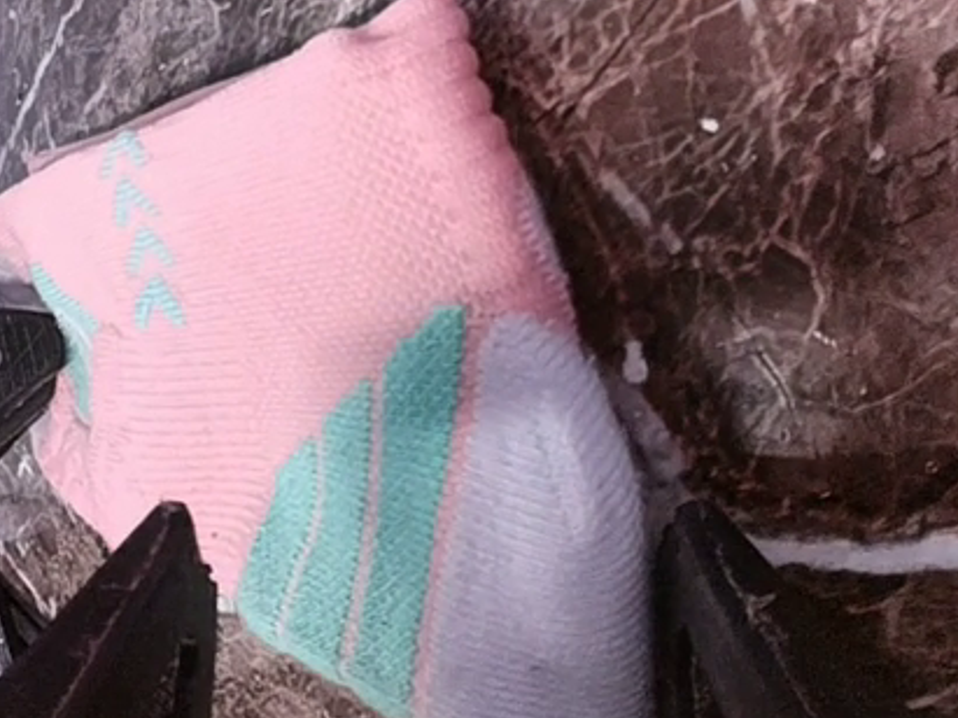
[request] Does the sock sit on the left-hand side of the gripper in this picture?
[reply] yes
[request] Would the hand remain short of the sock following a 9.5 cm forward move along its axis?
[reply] no
